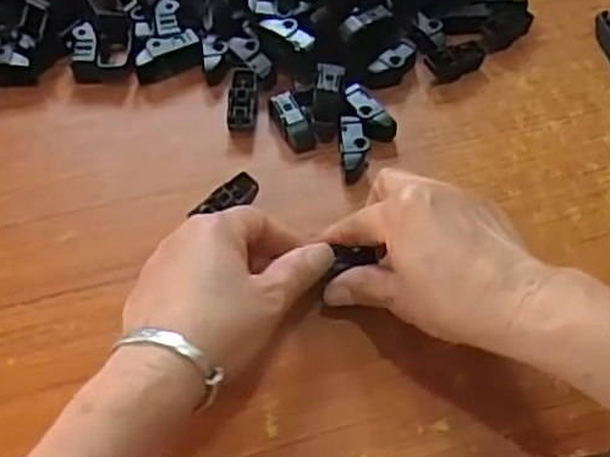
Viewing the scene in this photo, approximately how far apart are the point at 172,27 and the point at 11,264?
0.672 ft

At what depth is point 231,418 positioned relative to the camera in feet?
1.327

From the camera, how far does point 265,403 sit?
409mm

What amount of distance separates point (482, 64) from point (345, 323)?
0.238m

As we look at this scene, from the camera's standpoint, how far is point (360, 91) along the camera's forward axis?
0.511 m

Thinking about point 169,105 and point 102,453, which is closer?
point 102,453

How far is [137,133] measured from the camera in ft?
1.699

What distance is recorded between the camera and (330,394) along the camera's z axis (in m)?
0.413

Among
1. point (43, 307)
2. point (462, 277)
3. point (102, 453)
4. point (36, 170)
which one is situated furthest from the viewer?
point (36, 170)

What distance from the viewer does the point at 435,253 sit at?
0.354 metres

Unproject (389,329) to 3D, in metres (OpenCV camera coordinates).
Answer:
(0.049, 0.059, 0.431)

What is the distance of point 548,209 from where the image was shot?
47.7 cm

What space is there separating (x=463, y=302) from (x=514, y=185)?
0.562ft

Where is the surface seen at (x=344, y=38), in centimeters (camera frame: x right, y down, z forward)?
(2.8, -13.5, 52.7)

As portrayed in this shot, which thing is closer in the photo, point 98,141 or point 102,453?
point 102,453

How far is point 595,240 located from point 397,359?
0.154 m

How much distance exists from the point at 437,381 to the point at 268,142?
0.663 ft

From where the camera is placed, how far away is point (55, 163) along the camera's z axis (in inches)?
19.89

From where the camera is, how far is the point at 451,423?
399 mm

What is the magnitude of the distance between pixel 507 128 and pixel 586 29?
124 mm

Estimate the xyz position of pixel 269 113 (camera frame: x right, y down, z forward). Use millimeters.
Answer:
(-25, -81, 524)

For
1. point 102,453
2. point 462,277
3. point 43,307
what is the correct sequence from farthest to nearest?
point 43,307
point 462,277
point 102,453

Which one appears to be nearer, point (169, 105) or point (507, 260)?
point (507, 260)
